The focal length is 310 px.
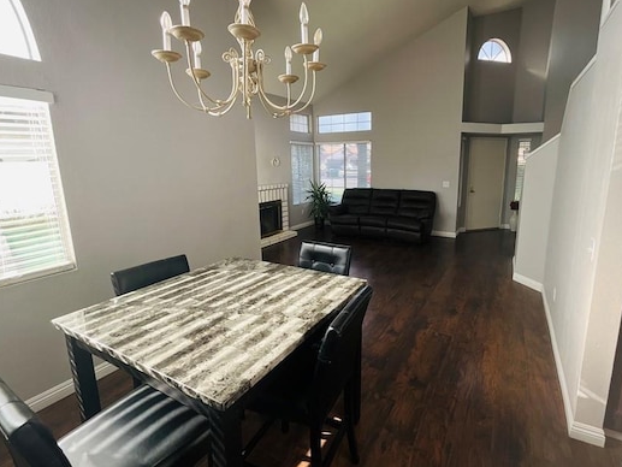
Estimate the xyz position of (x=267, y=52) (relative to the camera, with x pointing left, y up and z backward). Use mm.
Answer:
(616, 2725, -4519)

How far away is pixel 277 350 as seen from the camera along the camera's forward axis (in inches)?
50.6

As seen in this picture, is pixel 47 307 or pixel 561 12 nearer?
pixel 47 307

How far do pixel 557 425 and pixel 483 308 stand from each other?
4.89 ft

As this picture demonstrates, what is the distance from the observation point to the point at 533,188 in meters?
3.45

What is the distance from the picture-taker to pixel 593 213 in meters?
1.59

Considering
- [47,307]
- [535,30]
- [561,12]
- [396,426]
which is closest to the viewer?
[396,426]

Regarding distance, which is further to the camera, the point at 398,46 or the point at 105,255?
the point at 398,46

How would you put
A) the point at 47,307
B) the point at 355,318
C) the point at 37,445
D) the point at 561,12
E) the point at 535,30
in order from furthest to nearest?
the point at 535,30
the point at 561,12
the point at 47,307
the point at 355,318
the point at 37,445

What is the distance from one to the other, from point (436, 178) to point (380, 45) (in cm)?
272

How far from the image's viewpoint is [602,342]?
60.4 inches

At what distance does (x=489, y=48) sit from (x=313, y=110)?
3.85 m

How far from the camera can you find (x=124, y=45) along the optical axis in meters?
2.37

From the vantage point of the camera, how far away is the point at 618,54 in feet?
4.36

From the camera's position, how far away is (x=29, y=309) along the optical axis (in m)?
2.16

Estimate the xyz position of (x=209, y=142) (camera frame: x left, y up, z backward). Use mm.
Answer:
(971, 910, -3093)

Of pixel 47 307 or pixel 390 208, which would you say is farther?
pixel 390 208

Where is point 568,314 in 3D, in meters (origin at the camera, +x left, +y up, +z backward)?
(-1.84, -0.58, -2.04)

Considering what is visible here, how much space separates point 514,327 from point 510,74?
5.31 metres

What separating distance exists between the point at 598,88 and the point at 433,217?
4.35 meters

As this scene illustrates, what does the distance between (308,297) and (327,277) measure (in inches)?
12.6

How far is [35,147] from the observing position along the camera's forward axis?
2.09 meters

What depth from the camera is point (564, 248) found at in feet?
7.60
